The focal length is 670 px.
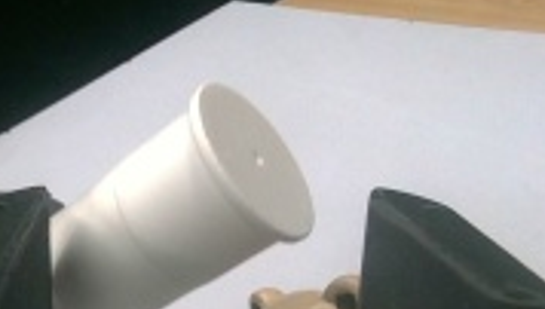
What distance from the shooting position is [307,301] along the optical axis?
0.13 meters

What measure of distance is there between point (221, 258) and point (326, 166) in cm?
25.9

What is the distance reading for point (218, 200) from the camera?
0.332 feet

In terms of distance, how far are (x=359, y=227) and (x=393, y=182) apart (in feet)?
0.12

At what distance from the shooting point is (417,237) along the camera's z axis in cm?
8.5

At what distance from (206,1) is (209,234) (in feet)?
4.06

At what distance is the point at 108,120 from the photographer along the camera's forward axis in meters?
0.48

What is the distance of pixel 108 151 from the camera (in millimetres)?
432

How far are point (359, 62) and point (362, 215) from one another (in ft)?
0.55

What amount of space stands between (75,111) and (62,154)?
6.7 centimetres

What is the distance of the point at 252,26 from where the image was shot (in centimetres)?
56.5

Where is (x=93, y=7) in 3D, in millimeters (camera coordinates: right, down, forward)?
(-304, -250, 1110)

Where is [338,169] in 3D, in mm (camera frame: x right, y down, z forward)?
(32, 8, 361)

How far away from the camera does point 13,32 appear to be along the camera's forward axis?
1.00 meters

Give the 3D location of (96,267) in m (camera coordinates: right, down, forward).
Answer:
(-0.031, 0.020, 0.113)

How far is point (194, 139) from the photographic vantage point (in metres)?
0.10

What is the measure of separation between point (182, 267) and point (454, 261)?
4.7 centimetres

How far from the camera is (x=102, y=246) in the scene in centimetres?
11.1
